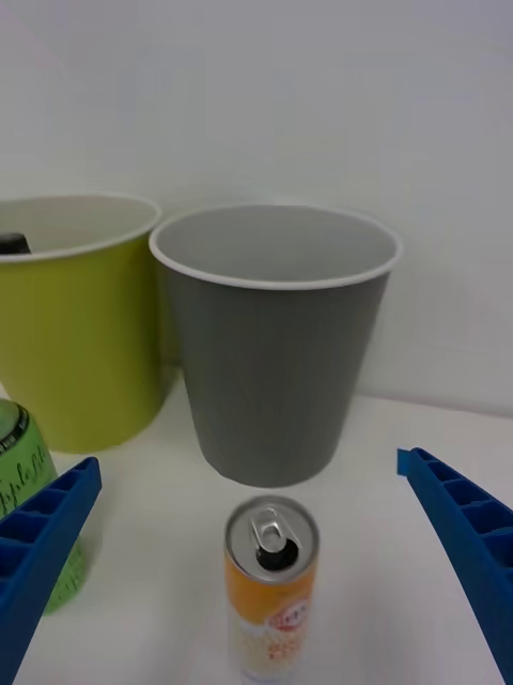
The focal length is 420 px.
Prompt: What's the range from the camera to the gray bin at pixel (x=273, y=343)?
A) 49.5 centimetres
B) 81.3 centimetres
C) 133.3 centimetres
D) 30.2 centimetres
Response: D

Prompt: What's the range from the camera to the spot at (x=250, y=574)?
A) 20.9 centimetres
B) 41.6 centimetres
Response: A

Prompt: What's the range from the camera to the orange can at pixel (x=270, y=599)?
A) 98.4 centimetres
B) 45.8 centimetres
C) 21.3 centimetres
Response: C

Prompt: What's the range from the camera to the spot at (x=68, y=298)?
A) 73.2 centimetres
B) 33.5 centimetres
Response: B

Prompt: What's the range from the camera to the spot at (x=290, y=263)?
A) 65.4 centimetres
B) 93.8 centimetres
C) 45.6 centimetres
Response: C

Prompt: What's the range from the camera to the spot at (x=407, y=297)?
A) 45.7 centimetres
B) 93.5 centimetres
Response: A

